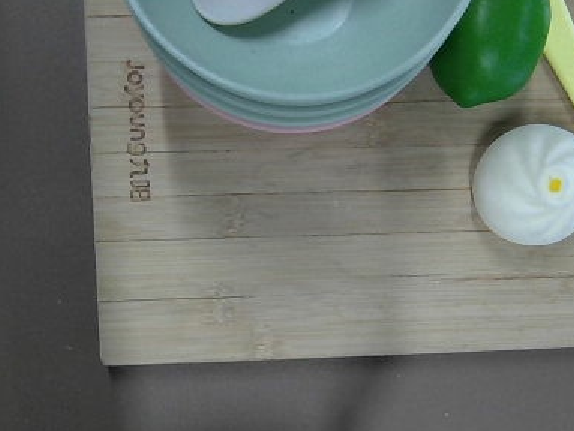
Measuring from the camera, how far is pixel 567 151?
328mm

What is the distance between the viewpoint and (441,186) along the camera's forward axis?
35.7 cm

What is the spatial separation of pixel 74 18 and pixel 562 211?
0.862 feet

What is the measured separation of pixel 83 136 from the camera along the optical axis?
36.6cm

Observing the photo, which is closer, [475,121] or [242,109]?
[242,109]

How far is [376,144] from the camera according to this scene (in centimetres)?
35.6

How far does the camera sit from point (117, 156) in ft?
1.148

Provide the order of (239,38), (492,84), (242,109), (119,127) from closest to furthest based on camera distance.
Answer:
(242,109) → (239,38) → (492,84) → (119,127)

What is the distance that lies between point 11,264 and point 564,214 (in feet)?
0.916

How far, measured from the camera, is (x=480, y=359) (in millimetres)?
374

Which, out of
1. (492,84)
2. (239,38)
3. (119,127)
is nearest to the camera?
(239,38)

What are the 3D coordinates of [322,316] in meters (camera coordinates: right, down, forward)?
(0.019, 0.052, 0.355)

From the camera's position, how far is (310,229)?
13.96 inches

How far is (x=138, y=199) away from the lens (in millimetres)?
351

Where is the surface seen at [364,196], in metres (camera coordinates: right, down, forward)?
(0.040, -0.009, 0.356)

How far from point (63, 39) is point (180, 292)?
14.5 cm

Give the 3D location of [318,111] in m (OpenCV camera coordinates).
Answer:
(0.012, -0.038, 0.257)

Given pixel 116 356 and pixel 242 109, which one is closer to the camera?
pixel 242 109

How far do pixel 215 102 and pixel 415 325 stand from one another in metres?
0.163

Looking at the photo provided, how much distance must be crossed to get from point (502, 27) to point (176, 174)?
0.168 metres

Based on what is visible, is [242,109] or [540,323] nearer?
[242,109]

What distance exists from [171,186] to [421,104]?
13.4 centimetres

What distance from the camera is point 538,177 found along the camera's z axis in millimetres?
324
